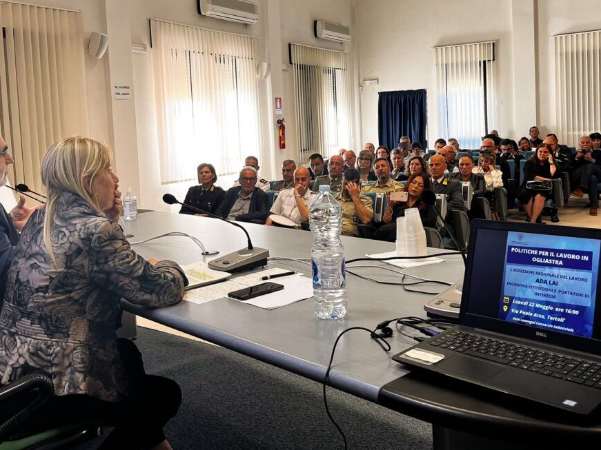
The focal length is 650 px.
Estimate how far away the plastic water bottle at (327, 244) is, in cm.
191.1
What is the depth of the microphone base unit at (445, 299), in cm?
182.0
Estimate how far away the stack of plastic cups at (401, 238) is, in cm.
265.4
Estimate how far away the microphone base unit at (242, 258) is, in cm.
259.2
